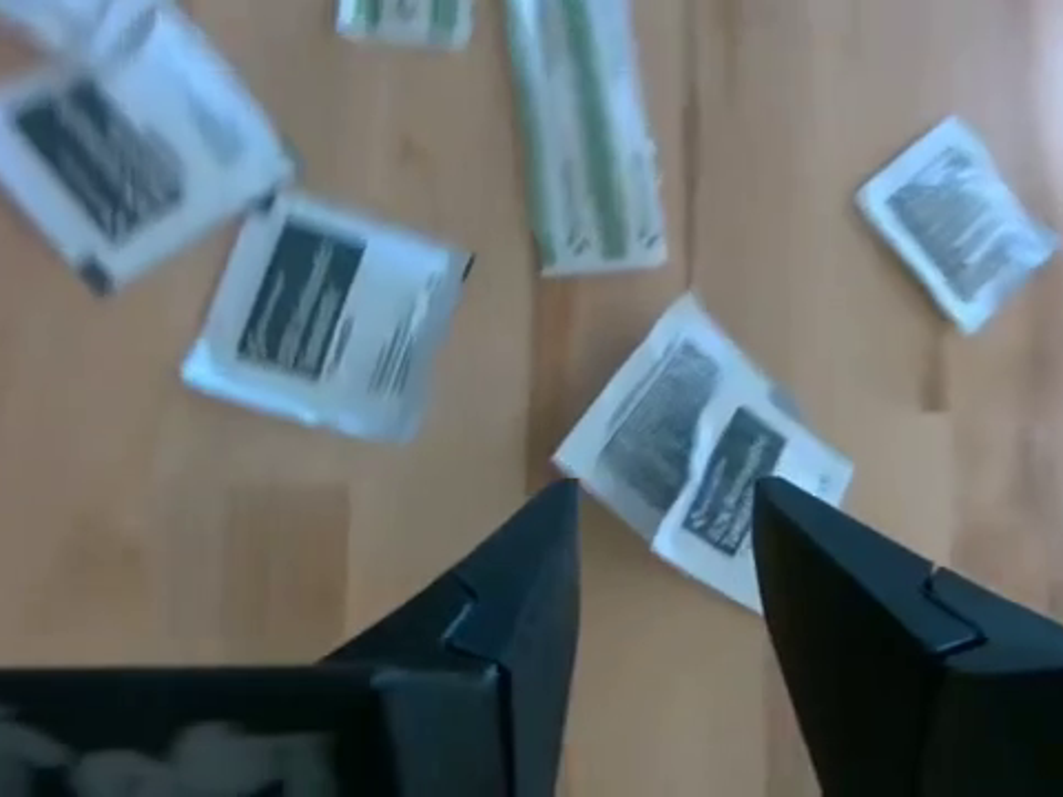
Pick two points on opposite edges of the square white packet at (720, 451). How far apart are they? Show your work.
Actual size ≈ 5.8 cm
Endpoints: (644, 537), (777, 389)
Apparent size = √((777 - 644)² + (537 - 389)²) = 199 px
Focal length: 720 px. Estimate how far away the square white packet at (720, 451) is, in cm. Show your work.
Depth = focal length · actual size / apparent size = 720 · 5.8 / 199 = 21.0 cm
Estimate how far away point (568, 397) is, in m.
0.19
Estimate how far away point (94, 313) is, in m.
0.17
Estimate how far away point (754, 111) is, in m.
0.22
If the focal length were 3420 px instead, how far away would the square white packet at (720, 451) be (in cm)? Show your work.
Depth = focal length · actual size / apparent size = 3420 · 5.8 / 199 = 99.7 cm
